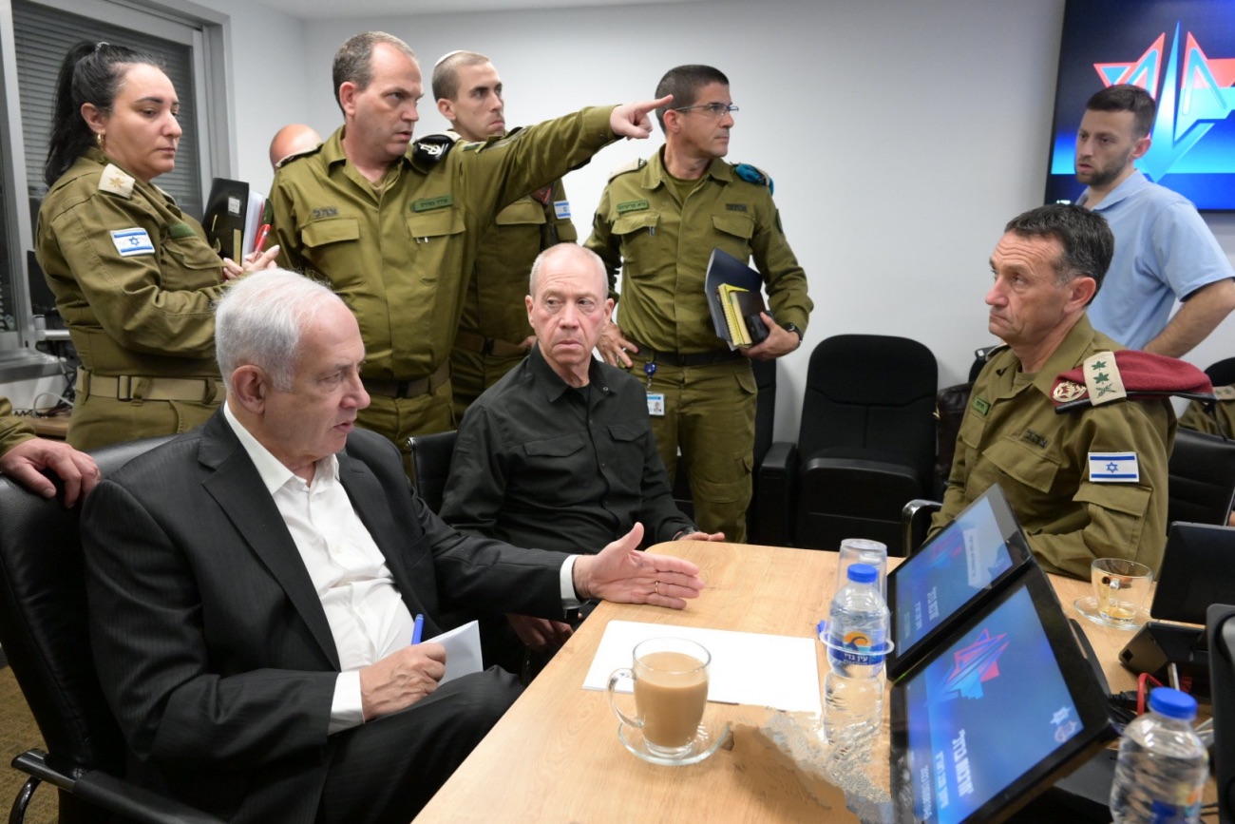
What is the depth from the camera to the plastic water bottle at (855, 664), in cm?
115.7
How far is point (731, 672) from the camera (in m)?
1.287
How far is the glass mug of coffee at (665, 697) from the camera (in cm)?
105.6
